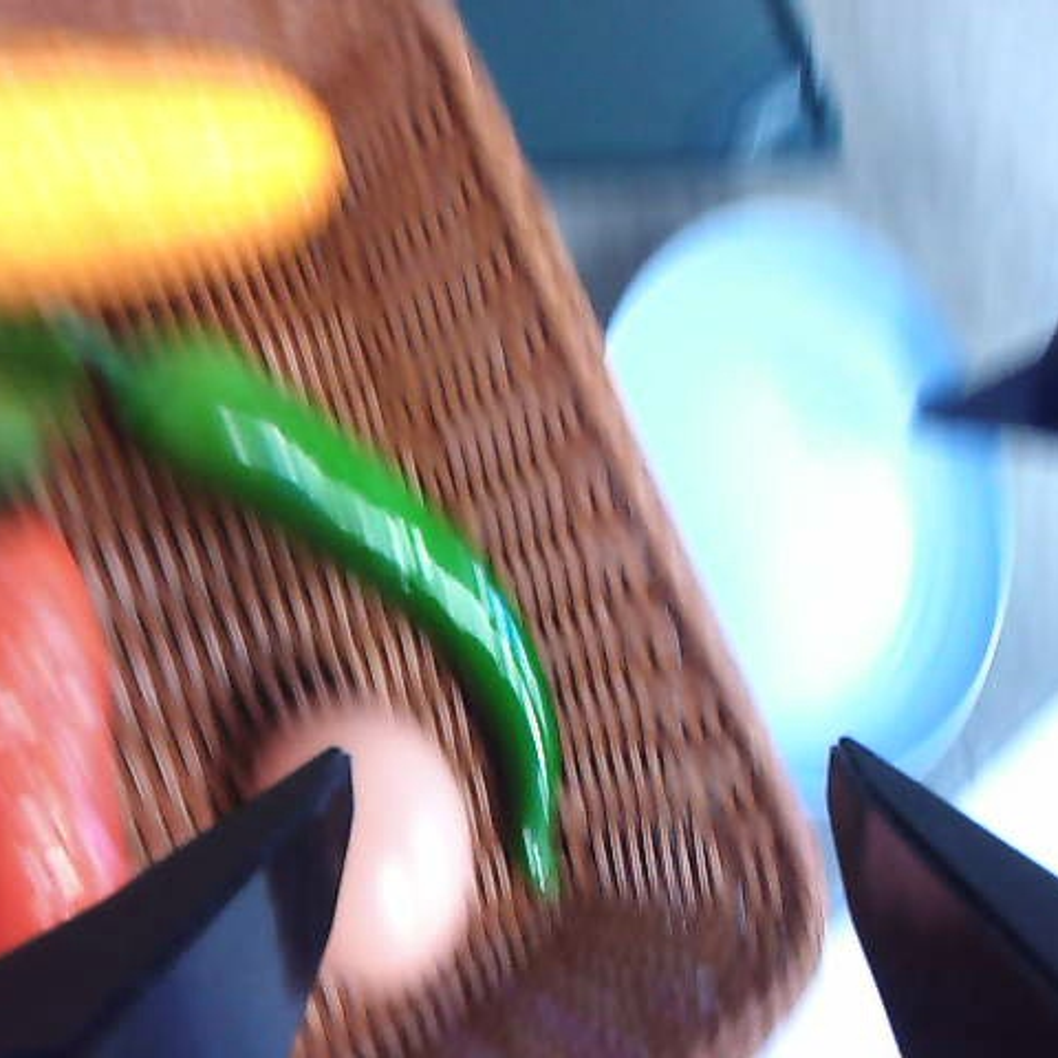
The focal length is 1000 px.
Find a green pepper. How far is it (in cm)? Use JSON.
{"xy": [208, 413], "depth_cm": 20.9}
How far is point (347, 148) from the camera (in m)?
0.26
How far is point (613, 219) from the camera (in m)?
0.36
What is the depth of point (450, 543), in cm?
24.0
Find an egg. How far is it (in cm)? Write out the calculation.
Position in the image: (408, 876)
Edge pixels: (329, 710), (427, 979)
Apparent size = sqrt((427 - 329)^2 + (979 - 710)^2) = 286 px
Real size: about 6.0 cm
Depth = focal length * real size / apparent size = 1000 * 6.0 / 286 = 21.0 cm
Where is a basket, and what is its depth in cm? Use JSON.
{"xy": [433, 318], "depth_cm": 26.5}
